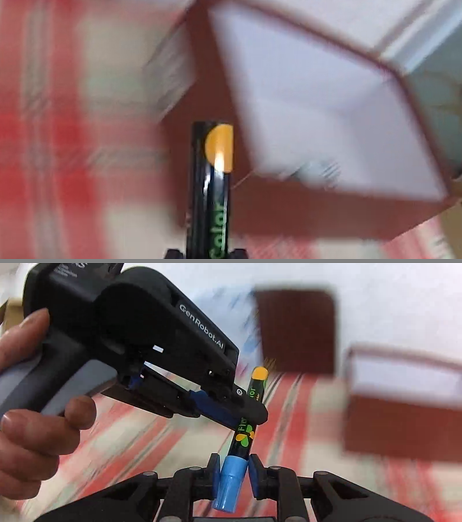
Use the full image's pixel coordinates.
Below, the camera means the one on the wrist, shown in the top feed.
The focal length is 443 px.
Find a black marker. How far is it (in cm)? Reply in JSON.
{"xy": [210, 225], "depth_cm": 13.1}
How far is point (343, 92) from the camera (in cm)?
52.7
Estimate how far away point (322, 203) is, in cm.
33.0
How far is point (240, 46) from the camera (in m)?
0.431
